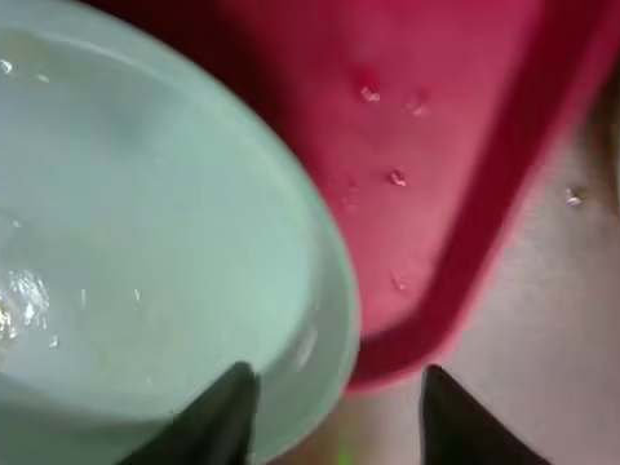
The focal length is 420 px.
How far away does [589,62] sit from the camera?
0.311 feet

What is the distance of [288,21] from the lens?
0.354 feet

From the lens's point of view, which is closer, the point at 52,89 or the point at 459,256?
the point at 52,89

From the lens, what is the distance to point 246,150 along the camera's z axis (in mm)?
116

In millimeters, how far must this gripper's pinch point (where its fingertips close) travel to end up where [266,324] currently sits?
64

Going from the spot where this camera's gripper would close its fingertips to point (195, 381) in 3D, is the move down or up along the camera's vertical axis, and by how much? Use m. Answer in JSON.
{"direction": "down", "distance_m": 0.027}

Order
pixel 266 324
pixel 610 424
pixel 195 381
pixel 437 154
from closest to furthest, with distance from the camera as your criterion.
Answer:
pixel 437 154
pixel 266 324
pixel 195 381
pixel 610 424

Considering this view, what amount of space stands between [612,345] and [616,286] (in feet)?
0.130

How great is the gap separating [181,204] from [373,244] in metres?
0.067

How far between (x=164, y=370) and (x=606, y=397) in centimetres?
21.5

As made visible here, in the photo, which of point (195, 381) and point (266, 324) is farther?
point (195, 381)

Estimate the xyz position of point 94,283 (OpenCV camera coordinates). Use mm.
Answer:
(-77, 18, 155)

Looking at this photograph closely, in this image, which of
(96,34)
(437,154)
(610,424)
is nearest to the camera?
(96,34)

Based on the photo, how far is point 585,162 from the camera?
0.128m

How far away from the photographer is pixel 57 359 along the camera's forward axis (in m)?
0.176

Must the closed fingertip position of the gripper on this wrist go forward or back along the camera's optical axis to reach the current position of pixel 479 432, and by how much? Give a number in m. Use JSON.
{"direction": "back", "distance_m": 0.033}

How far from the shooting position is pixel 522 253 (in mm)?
151

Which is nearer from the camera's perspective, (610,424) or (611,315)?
(611,315)

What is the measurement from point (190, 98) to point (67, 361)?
0.424 feet

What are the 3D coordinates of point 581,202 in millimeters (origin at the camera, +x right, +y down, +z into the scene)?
(93, -10, 136)

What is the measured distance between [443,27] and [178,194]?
0.088m

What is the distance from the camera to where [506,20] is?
104 millimetres

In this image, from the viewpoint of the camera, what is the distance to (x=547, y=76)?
105mm

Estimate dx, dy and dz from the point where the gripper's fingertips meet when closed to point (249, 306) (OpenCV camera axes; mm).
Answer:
(-27, -8, 57)

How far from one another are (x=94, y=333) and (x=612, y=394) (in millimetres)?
244

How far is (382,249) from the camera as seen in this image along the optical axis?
0.152 m

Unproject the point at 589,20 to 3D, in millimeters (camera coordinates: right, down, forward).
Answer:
(66, -50, 94)
